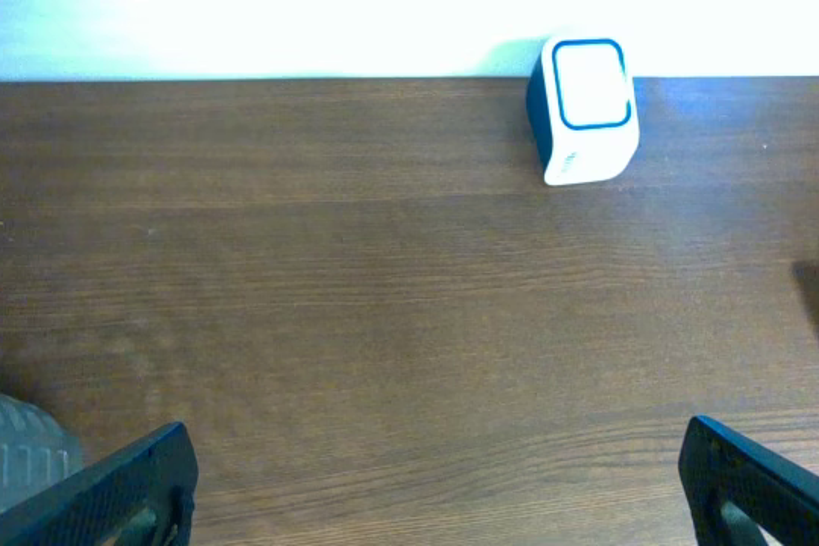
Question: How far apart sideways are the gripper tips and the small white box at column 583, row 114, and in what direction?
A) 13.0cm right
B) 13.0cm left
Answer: A

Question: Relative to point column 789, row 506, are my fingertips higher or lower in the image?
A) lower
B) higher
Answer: B

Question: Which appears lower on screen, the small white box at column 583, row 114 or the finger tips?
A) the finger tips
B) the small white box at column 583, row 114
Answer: A

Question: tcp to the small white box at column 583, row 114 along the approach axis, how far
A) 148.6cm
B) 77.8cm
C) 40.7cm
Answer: C

